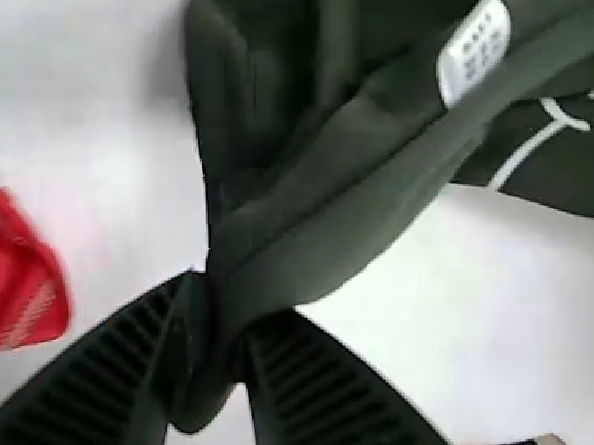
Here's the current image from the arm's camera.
In terms of distance to the camera, between the point at (x=149, y=0) and the point at (x=577, y=324) the larger belongs to the point at (x=577, y=324).
Measured from the camera, the point at (x=363, y=404) is 9.8 centimetres away.
The segment joining the point at (x=367, y=422) and the point at (x=149, y=0) has a length of 13.6 centimetres.
The distance between the lens and the point at (x=46, y=349) is 23.0 centimetres.
Between the point at (x=367, y=422) and the point at (x=472, y=341), the lens is nearest to the point at (x=367, y=422).
The distance between the lens and the point at (x=348, y=389) is 10.1 centimetres.
The segment joining the point at (x=577, y=324) and the point at (x=363, y=404) has a length of 17.0 centimetres.
A string stretched from the point at (x=472, y=341) to the point at (x=46, y=349) would measure 14.9 centimetres.
